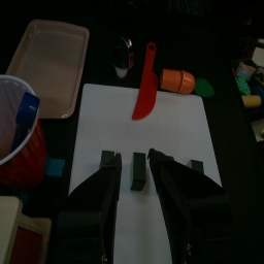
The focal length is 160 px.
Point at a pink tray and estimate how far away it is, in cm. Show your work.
Pixel: (52, 62)
Opposite edges: (11, 61), (80, 76)
Apparent size = sqrt((80 - 11)**2 + (76 - 61)**2) = 71 px
Actual size ~ 14.3 cm
Distance = focal length * actual size / apparent size = 160 * 14.3 / 71 = 32.2 cm
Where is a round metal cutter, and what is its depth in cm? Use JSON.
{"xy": [124, 49], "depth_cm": 31.0}
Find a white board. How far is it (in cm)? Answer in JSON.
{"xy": [175, 129], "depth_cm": 31.2}
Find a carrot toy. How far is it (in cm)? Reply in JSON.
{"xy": [177, 80], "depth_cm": 33.2}
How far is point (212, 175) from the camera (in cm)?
28.5
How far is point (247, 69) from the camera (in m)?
0.58
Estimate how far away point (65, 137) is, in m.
0.28
